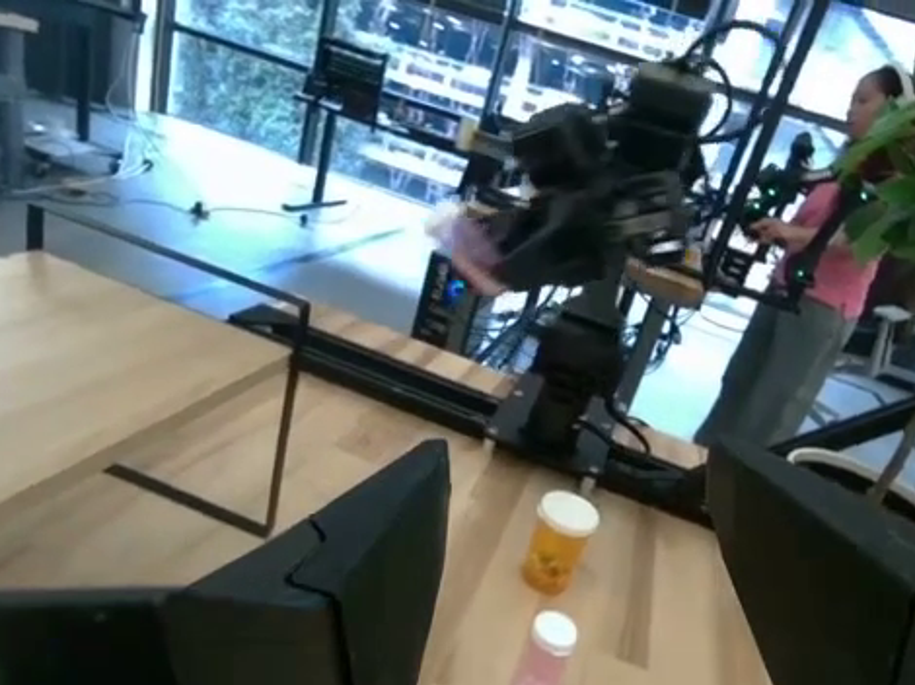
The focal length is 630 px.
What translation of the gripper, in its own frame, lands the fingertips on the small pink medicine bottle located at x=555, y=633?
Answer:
right: 10 mm; down: 218 mm; forward: 190 mm
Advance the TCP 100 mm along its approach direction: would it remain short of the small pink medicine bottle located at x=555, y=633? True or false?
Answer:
true
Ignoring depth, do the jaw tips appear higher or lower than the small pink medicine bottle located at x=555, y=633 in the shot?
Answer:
higher
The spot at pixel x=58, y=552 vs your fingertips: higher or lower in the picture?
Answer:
lower
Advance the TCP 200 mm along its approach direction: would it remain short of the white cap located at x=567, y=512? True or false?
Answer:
true
